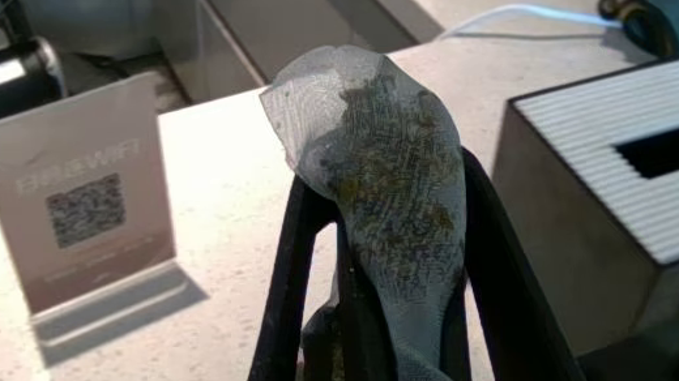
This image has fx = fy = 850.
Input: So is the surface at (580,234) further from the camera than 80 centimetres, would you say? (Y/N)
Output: N
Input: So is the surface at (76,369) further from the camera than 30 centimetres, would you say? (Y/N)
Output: Y
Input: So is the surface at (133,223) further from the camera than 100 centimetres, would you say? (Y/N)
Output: N
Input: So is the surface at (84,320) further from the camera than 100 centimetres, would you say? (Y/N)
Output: N
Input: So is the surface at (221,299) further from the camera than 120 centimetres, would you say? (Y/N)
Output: N
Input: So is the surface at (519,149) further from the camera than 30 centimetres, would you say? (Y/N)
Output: Y
